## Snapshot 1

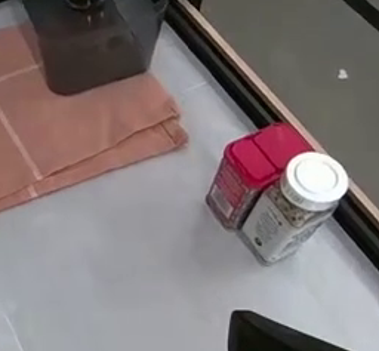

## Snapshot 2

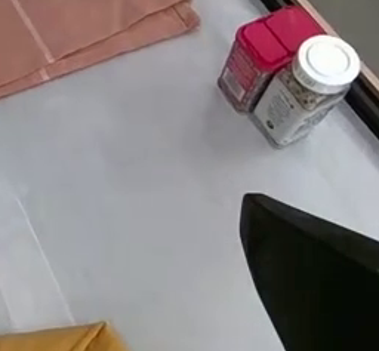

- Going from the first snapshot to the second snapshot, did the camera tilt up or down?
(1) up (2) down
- (2)
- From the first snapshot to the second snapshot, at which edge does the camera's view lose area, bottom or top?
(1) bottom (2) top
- (2)
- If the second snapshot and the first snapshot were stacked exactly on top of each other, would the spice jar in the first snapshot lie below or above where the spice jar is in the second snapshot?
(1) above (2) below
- (2)
